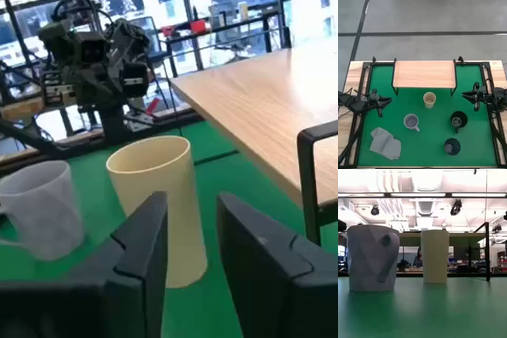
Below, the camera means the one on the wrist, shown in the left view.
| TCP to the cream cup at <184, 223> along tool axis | 0.159 metres |
